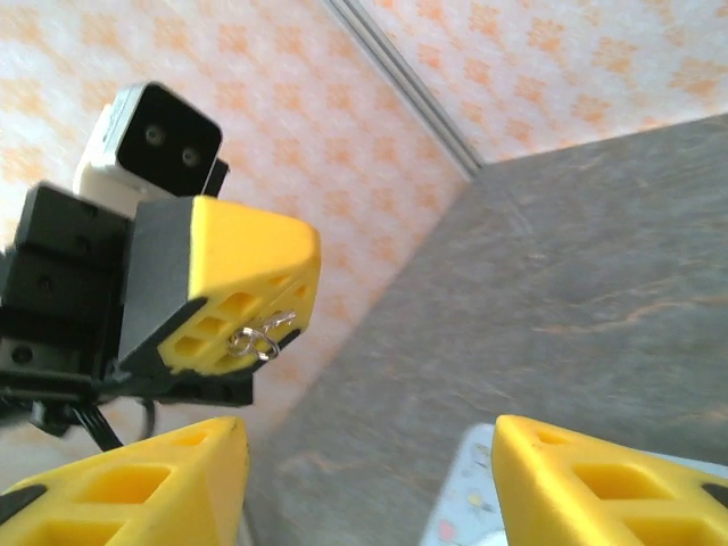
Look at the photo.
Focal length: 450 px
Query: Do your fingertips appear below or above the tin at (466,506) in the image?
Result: In the image, the fingertips are above the tin at (466,506).
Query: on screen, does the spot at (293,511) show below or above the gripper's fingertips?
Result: In the photo, the spot at (293,511) is below the gripper's fingertips.
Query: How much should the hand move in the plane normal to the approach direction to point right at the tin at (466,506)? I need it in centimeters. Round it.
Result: Shift 7 cm right and 20 cm down.
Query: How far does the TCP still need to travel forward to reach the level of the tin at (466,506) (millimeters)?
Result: Approx. 127 mm.
